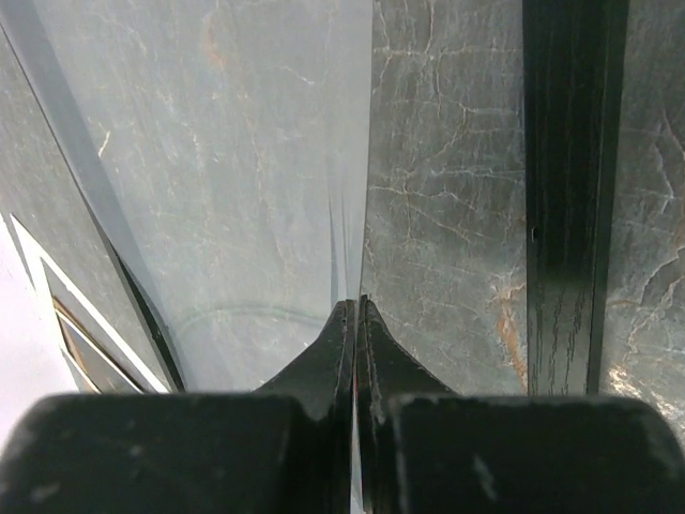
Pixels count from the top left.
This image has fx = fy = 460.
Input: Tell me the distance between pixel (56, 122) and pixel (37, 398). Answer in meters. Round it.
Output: I'd say 0.74 meters.
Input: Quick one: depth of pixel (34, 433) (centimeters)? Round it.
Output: It's about 3 centimeters away.
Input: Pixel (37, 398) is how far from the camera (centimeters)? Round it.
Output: The depth is 88 centimeters.
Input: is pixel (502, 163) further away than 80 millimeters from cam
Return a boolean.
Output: true
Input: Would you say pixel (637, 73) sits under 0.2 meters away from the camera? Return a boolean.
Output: true
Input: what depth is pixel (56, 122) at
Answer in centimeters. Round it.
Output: It's roughly 34 centimeters from the lens.
